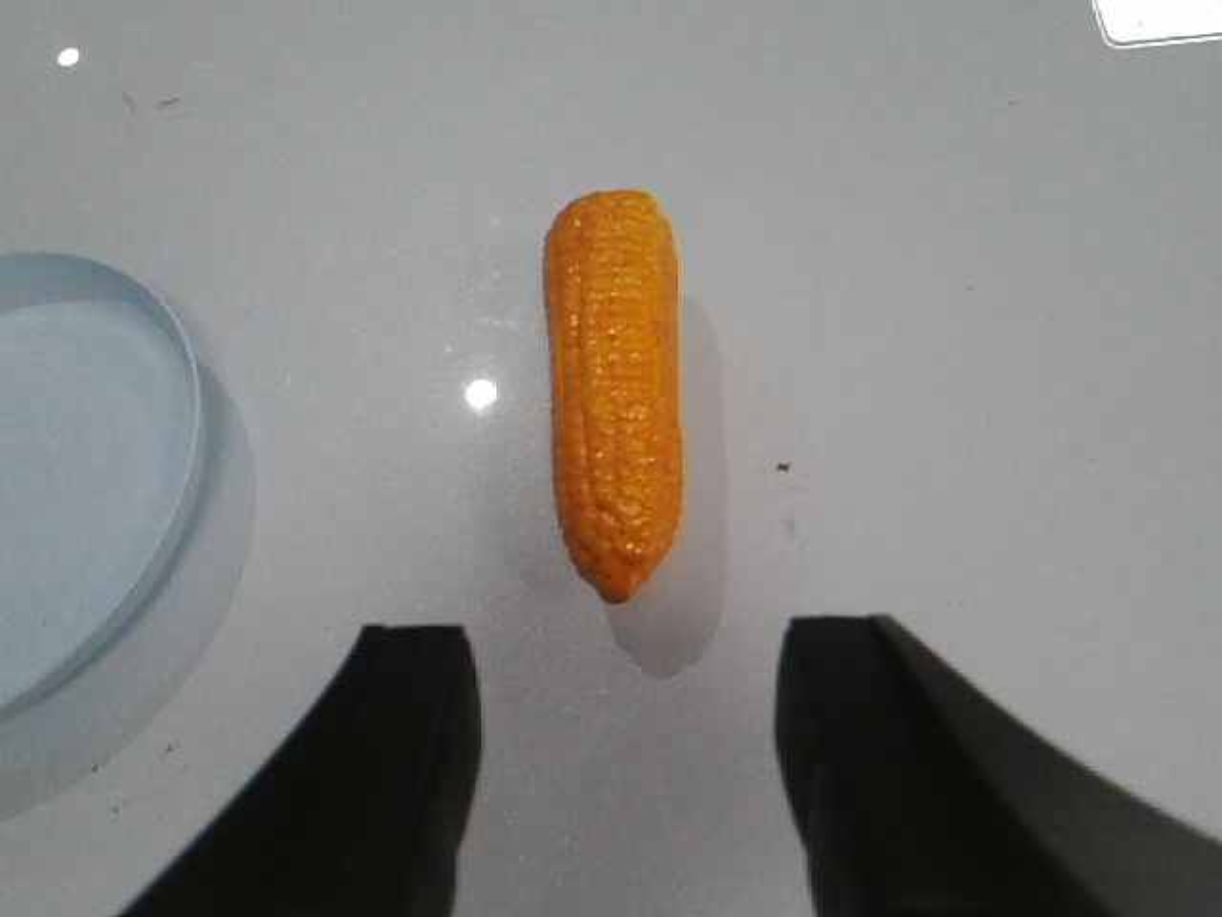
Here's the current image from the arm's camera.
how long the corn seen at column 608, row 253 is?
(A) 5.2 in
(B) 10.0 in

A

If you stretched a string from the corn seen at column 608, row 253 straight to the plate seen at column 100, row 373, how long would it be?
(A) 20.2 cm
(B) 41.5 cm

A

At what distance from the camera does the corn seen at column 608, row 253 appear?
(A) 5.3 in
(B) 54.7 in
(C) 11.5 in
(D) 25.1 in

C

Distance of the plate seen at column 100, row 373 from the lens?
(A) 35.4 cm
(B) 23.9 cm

A

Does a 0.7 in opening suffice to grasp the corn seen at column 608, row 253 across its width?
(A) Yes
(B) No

B

